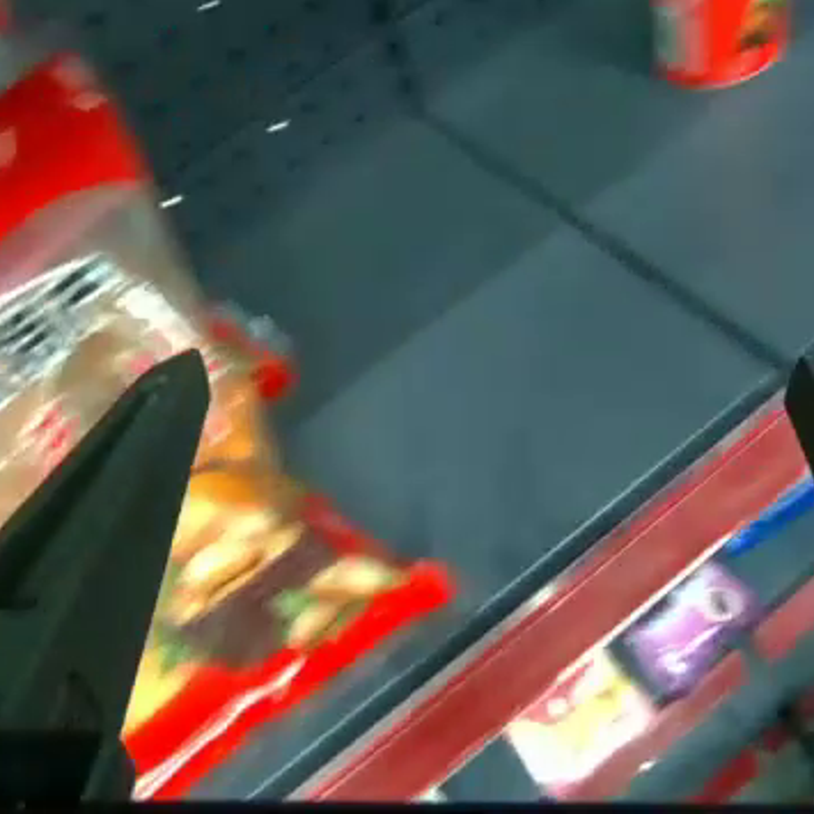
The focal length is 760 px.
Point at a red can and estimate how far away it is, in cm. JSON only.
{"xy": [725, 30], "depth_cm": 37.6}
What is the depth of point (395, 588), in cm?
28.5
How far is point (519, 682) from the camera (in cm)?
28.8
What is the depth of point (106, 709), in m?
0.088
